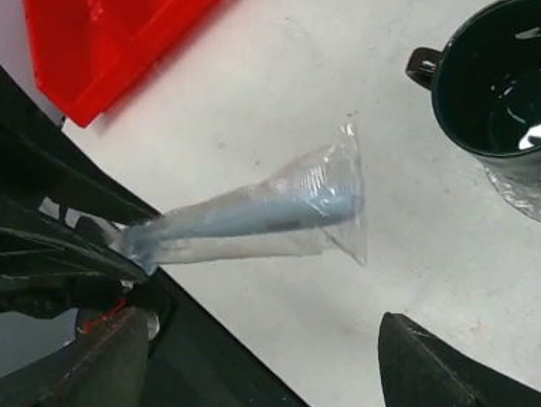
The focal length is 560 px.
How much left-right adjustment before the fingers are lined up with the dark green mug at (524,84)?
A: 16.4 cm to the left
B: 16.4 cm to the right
B: 16.4 cm to the right
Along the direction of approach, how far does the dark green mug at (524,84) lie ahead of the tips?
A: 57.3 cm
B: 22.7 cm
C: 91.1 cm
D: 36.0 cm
B: 22.7 cm
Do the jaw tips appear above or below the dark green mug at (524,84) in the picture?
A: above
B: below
B: below
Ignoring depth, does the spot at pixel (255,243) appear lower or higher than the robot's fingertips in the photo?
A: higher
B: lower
A: higher
